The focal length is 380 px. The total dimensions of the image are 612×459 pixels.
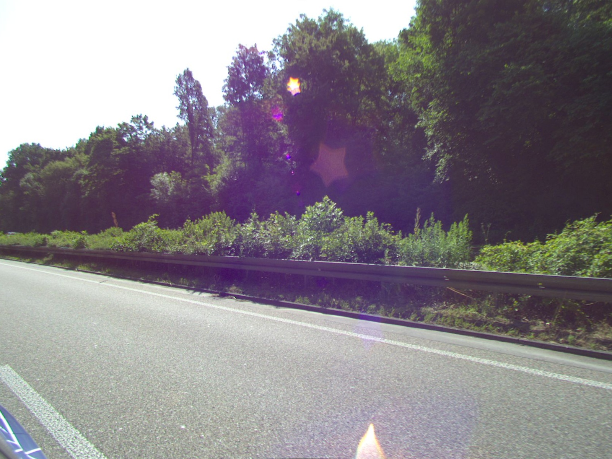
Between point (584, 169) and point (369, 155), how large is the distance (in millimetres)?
15276

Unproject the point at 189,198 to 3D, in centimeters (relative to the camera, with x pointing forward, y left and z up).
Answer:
(4234, 1292, 334)

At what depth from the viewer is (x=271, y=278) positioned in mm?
10115

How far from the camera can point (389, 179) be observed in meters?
26.9

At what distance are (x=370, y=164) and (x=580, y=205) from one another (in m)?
14.6

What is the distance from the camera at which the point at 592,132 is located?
16465 mm

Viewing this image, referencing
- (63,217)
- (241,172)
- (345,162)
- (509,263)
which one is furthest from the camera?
(63,217)

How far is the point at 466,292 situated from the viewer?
6.52 meters

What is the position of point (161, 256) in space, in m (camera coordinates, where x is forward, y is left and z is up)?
(12.09, 4.59, -0.83)

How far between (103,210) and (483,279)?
57.0 m

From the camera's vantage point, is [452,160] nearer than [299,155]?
Yes

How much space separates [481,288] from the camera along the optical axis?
5.83m

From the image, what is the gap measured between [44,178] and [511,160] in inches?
2864

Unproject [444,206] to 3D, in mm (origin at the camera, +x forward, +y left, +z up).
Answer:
(23509, -8515, 1365)

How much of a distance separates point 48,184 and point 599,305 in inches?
3047

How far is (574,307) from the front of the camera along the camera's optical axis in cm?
587

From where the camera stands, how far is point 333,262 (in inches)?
301

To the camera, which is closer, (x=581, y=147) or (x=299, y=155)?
(x=581, y=147)

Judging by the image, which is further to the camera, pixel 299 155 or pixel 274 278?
pixel 299 155

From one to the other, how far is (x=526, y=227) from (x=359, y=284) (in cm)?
1667

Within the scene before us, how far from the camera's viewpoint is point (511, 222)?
21.5 meters

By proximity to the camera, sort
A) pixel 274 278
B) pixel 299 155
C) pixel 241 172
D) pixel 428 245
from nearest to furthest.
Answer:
pixel 428 245
pixel 274 278
pixel 299 155
pixel 241 172

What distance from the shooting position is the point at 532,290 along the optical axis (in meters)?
5.34
